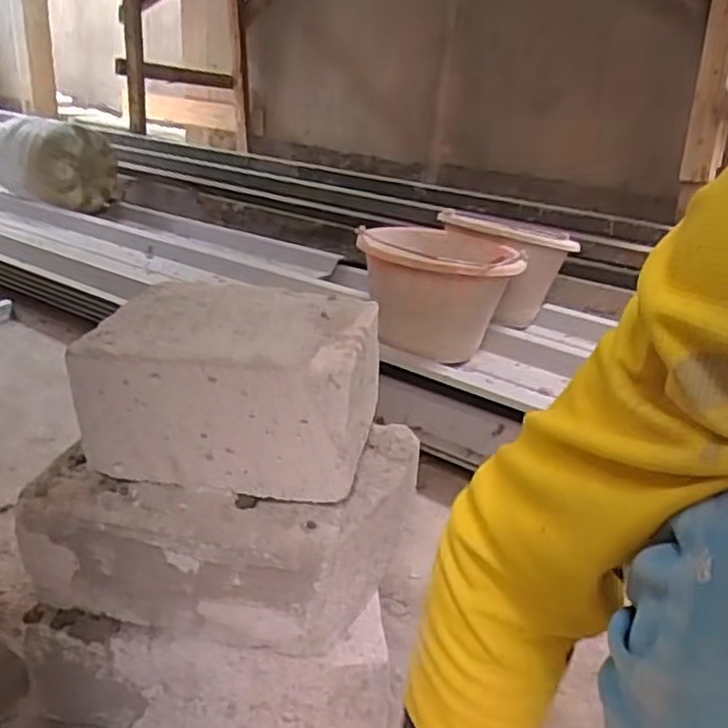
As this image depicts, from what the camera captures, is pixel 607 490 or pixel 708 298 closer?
pixel 708 298

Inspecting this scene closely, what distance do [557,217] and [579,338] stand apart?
435mm

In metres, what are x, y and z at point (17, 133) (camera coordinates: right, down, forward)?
(-0.844, -0.560, 1.682)

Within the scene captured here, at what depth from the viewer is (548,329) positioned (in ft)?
3.86

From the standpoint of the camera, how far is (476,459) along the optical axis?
2.855 feet

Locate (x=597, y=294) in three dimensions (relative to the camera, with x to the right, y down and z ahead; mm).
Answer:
(443, -132, 1312)

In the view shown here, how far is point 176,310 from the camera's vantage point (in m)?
0.53

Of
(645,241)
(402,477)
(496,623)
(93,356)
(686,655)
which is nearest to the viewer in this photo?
(686,655)

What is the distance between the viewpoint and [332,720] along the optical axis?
515mm

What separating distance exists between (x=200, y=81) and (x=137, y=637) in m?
2.12

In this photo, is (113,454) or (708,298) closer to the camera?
(708,298)

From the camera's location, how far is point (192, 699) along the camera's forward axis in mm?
519

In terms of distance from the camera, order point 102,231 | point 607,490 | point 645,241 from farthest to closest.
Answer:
1. point 102,231
2. point 645,241
3. point 607,490

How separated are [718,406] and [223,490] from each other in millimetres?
380

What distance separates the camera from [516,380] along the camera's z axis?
96.8cm

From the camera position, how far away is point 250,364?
0.45m

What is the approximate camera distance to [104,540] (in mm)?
484

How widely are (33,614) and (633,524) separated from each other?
0.47 metres

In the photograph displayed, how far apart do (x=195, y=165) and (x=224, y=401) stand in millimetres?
1574

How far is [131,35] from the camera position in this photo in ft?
6.60

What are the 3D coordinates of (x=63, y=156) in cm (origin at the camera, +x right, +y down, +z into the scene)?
(-71.7, -49.5, 165.1)

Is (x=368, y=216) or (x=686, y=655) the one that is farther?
(x=368, y=216)

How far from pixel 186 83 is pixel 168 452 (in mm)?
2094
